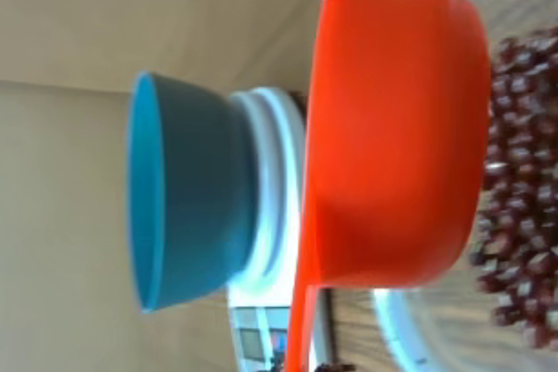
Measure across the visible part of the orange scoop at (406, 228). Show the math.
True size ~ 2.8 cm
Edges: (302, 219), (468, 234)
Size in the image = sqrt((468 - 302)**2 + (234 - 219)**2) = 167 px
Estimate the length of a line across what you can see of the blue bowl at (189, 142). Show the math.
True size ~ 13.8 cm
Edges: (191, 86), (191, 298)
Size in the image = 298 - 86 = 212 px
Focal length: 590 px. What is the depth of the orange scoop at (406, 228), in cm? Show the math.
Depth = focal length * true size / size in the image = 590 * 2.8 / 167 = 9.9 cm
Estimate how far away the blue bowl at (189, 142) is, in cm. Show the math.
Depth = focal length * true size / size in the image = 590 * 13.8 / 212 = 38.4 cm
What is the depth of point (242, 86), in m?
0.551
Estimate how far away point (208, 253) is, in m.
0.366
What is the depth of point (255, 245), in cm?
38.6
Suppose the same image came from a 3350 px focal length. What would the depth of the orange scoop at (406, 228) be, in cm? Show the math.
Depth = focal length * true size / size in the image = 3350 * 2.8 / 167 = 56.2 cm
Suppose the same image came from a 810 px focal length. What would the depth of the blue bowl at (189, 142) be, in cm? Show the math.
Depth = focal length * true size / size in the image = 810 * 13.8 / 212 = 52.7 cm
